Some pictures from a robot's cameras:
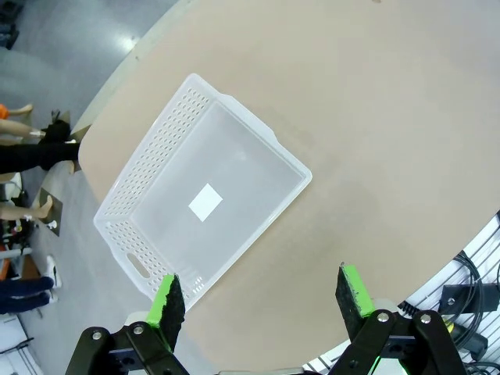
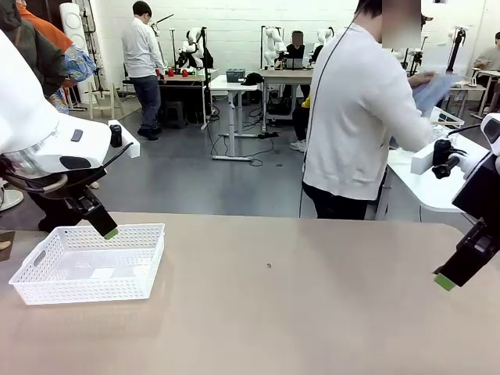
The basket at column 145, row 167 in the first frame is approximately 21.3 centimetres in width.
